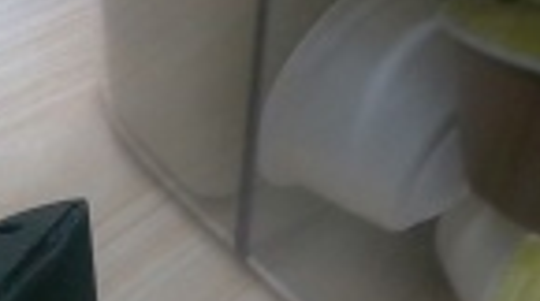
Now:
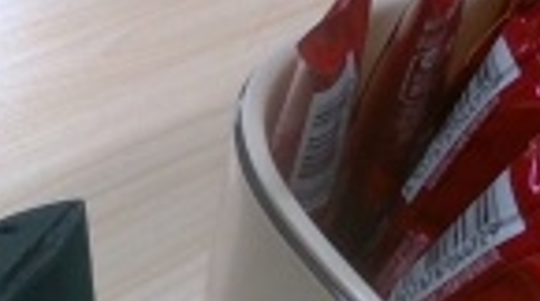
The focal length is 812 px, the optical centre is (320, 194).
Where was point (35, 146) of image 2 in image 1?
out of view
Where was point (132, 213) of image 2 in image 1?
out of view
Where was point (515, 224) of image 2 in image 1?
out of view
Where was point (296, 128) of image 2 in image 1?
out of view
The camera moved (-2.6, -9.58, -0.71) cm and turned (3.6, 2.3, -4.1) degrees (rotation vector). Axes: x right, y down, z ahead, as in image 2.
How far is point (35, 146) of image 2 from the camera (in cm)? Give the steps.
Match in image 1: out of view, so can't triangulate
Depth: about 29.4 cm
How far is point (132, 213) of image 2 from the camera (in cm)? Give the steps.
Match in image 1: out of view, so can't triangulate
Depth: about 28.5 cm
